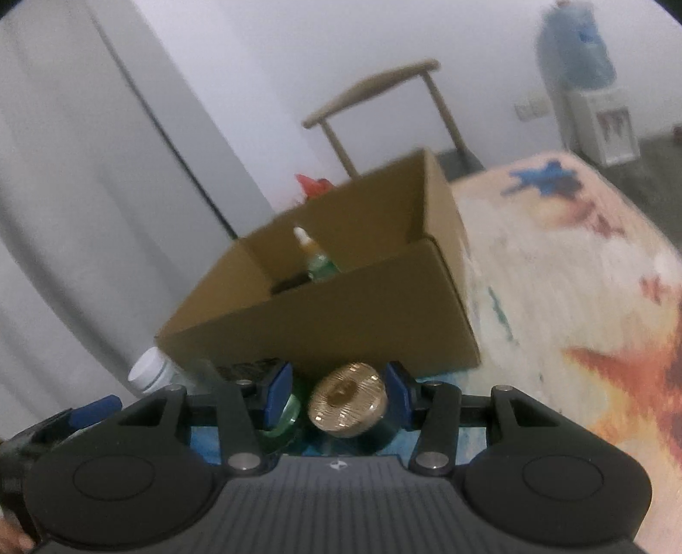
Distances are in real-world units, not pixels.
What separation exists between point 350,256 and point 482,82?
137.7cm

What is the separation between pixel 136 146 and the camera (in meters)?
1.125

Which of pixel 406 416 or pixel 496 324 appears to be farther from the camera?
pixel 496 324

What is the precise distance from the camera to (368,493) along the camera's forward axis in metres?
0.047

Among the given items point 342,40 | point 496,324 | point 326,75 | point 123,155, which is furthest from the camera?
point 326,75

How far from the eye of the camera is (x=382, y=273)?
0.181 meters

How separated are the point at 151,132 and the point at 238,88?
46.3 centimetres

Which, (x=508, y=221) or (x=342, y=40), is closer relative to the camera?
(x=508, y=221)

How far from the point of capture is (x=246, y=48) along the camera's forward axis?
4.587 feet

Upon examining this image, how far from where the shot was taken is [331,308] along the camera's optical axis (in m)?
0.207

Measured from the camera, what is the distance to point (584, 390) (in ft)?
0.494

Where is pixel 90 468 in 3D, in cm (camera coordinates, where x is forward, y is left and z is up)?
(4.0, 5.0, -3.7)

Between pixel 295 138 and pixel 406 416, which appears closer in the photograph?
pixel 406 416

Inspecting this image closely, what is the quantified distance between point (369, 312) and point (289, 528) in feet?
0.548

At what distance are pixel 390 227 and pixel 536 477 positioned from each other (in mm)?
367

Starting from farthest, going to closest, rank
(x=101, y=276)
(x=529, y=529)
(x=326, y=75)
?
(x=326, y=75) → (x=101, y=276) → (x=529, y=529)

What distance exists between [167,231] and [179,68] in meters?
0.720

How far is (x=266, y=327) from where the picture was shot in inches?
9.25

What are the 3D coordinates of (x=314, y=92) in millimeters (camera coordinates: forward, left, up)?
(1512, 138, 985)

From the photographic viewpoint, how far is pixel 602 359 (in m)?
0.156

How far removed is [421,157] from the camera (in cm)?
33.4

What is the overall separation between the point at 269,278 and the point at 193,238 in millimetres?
1012

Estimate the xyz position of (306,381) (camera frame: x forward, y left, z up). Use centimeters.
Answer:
(26.7, 3.0, -8.9)
